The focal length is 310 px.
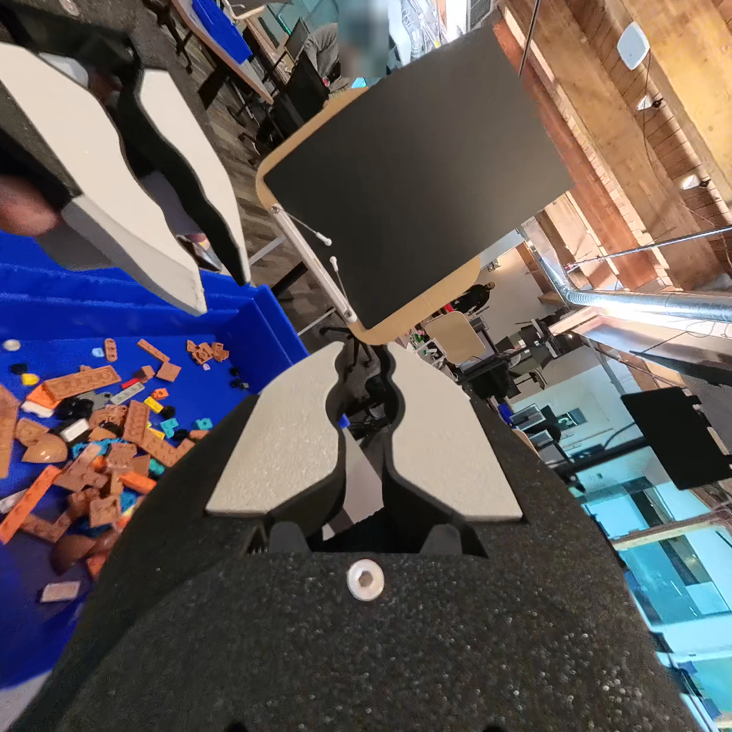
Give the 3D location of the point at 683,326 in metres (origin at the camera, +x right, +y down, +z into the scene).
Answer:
(3.401, -0.423, 3.295)

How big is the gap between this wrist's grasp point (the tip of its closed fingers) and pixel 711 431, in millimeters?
609

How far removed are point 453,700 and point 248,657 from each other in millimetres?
27

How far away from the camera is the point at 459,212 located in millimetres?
479

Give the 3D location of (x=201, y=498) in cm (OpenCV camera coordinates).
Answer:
(-3.5, 2.8, 6.5)

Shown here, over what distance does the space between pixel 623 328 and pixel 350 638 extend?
19.696 ft

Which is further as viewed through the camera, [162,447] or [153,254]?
[162,447]

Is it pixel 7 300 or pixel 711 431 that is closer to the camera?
pixel 7 300

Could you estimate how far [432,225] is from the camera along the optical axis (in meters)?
0.48

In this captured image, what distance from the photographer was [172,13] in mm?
2901

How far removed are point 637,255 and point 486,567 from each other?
607.4cm

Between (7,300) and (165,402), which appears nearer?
(7,300)

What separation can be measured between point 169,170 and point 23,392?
0.20m

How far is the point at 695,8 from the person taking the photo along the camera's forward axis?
212.6 cm

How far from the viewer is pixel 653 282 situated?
4.49 meters

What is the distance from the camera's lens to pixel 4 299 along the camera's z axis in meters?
0.20

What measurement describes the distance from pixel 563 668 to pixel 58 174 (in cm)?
16.7

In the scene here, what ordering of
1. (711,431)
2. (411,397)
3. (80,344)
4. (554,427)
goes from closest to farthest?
(411,397) < (80,344) < (711,431) < (554,427)

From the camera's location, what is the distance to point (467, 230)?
0.48 meters

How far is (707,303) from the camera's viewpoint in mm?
2606

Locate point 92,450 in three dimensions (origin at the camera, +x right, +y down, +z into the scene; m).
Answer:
(-0.194, 0.060, 0.218)

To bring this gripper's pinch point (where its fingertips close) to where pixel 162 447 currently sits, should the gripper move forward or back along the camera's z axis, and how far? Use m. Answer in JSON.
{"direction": "forward", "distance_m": 0.120}

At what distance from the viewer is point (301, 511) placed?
6.7cm

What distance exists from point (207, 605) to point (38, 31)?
6.70 inches

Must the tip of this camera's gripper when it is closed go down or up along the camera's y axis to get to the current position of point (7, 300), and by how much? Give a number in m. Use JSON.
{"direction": "up", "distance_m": 0.033}

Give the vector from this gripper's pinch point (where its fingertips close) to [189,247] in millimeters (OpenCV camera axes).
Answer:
(-228, -144, 252)

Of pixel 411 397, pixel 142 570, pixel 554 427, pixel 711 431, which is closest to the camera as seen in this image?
pixel 142 570
